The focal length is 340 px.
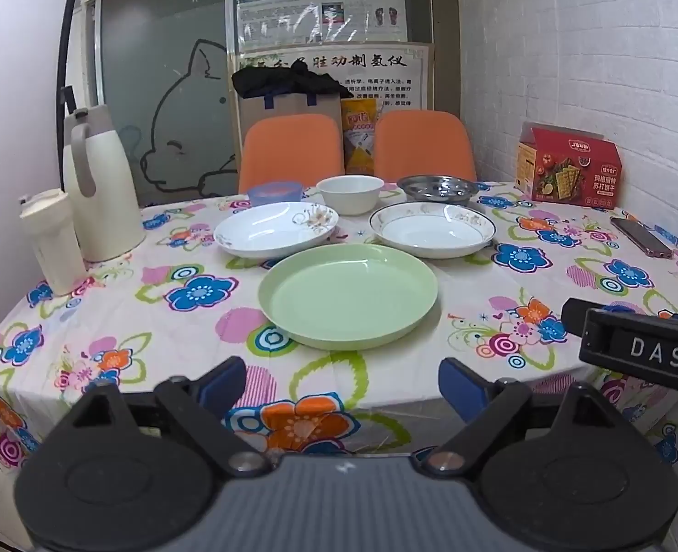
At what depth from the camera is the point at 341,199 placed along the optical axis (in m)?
0.534

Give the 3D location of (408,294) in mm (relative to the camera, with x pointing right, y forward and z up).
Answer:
(73, 353, -19)

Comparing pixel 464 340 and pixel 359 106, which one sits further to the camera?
pixel 359 106

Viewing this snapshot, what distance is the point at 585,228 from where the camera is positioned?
1.607ft

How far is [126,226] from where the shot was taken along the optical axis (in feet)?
1.614

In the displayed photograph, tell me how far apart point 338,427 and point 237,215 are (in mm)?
379

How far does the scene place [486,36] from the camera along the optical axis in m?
1.024

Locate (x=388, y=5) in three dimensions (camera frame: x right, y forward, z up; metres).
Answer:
(0.217, 1.191, 1.244)

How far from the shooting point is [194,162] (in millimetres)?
1580

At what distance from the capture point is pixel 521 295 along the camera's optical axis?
33.3cm

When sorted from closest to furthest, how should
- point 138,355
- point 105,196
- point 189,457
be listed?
point 189,457 → point 138,355 → point 105,196

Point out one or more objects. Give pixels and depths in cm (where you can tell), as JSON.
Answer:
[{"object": "white bowl", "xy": [350, 194], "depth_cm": 52.3}, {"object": "lidded cup", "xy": [51, 240]}, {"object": "small blue bowl", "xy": [275, 193]}, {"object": "pale green plate", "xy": [348, 295], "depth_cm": 35.6}, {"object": "phone", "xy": [641, 236], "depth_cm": 43.5}, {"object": "cream jug", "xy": [97, 180], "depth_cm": 42.1}]

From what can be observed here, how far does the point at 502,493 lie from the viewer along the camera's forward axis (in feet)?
0.151

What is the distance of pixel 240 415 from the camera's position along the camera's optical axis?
9.01 inches

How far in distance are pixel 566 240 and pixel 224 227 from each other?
531mm

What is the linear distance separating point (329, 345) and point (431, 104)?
1541 mm

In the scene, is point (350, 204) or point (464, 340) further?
point (350, 204)

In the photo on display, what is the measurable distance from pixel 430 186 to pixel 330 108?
2.965 feet
